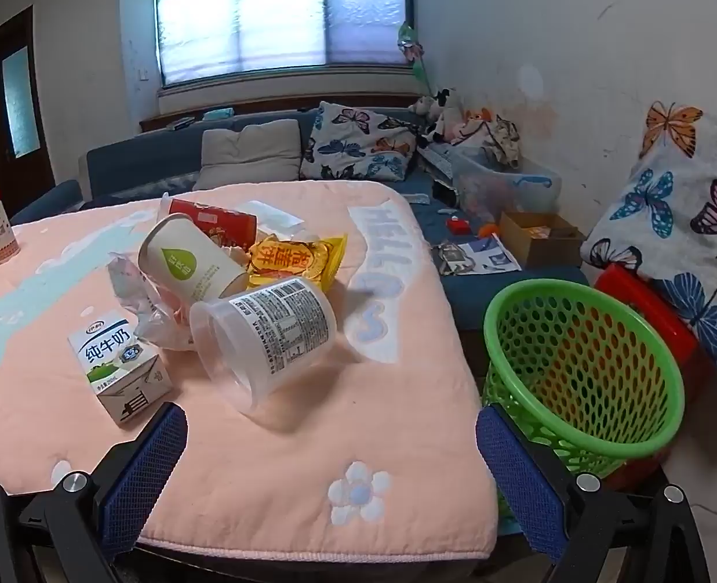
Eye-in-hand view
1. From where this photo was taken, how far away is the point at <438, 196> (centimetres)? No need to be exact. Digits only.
152
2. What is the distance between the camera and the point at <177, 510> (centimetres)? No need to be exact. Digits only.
18
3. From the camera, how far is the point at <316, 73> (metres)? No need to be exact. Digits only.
2.33
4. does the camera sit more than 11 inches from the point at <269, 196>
yes
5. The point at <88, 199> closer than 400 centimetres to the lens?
yes
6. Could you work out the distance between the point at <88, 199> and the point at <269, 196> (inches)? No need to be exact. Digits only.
82
